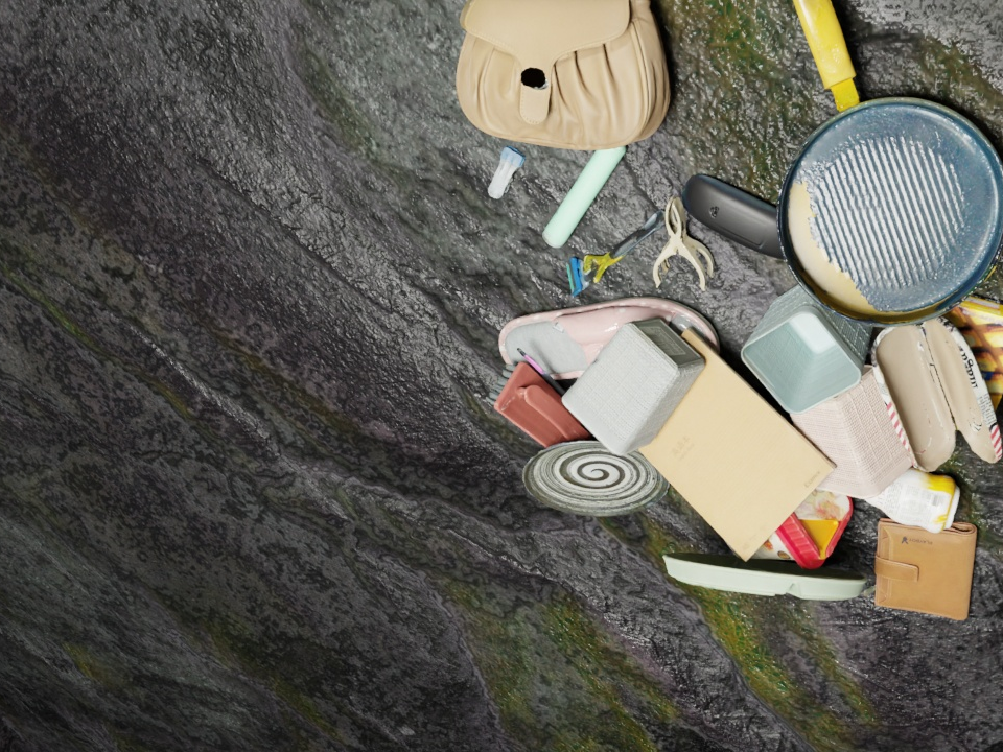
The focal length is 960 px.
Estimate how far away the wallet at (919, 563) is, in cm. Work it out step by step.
Edges: (874, 569), (973, 569)
Physical size parallel to the image plane ≈ 11.4 cm
Size in pixels = 973 - 874 = 99 px
Distance from the camera = focal length * physical size / size in pixels = 960 * 11.4 / 99 = 110.5 cm
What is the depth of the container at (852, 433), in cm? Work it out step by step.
Edges: (829, 398), (874, 497)
Physical size parallel to the image plane ≈ 11.1 cm
Size in pixels = sqrt((874 - 829)^2 + (497 - 398)^2) = 109 px
Distance from the camera = focal length * physical size / size in pixels = 960 * 11.1 / 109 = 97.8 cm
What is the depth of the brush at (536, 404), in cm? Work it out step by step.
Edges: (510, 375), (589, 437)
Physical size parallel to the image plane ≈ 11.9 cm
Size in pixels = sqrt((589 - 510)^2 + (437 - 375)^2) = 100 px
Distance from the camera = focal length * physical size / size in pixels = 960 * 11.9 / 100 = 114.2 cm
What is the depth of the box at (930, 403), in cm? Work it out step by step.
Edges: (932, 319), (991, 463)
Physical size parallel to the image plane ≈ 14.7 cm
Size in pixels = sqrt((991 - 932)^2 + (463 - 319)^2) = 156 px
Distance from the camera = focal length * physical size / size in pixels = 960 * 14.7 / 156 = 90.5 cm
